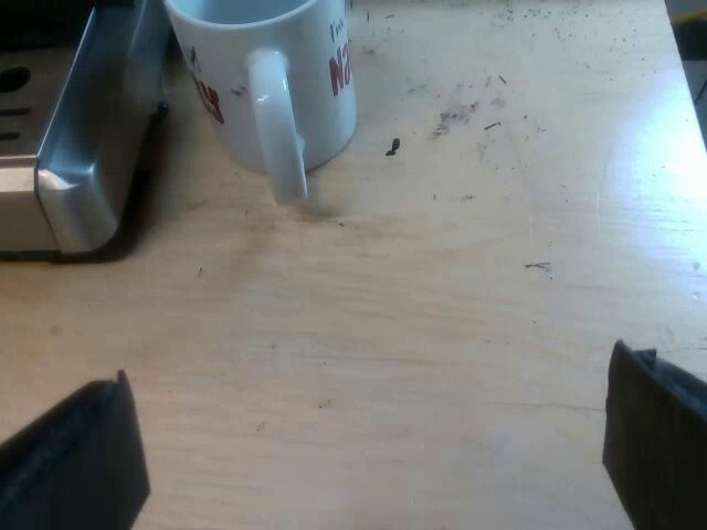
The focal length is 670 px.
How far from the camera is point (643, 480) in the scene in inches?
3.69

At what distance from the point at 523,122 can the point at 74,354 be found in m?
0.259

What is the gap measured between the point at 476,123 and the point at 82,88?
20.4cm

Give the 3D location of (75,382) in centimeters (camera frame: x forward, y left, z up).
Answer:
(30.9, 13.1, -4.8)

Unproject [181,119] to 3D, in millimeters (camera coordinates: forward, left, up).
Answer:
(394, 105, 91)

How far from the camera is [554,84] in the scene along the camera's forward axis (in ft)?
1.262

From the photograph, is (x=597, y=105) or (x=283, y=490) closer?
(x=283, y=490)

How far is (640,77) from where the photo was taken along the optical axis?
381 mm

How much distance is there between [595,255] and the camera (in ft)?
1.055

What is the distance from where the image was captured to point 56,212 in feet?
1.018

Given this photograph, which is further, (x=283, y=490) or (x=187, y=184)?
(x=187, y=184)

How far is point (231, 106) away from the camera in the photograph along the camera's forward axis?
32.4 centimetres

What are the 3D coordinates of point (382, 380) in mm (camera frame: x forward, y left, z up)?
(296, -9, -46)

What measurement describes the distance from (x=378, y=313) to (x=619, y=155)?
15.4 cm

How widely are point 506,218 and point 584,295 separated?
5.5 cm

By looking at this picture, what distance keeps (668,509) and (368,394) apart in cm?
21.0

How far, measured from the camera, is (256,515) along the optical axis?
10.63 inches

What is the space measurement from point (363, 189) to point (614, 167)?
0.129 metres

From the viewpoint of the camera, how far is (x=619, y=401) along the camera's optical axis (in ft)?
0.330

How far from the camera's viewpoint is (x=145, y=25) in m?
0.372
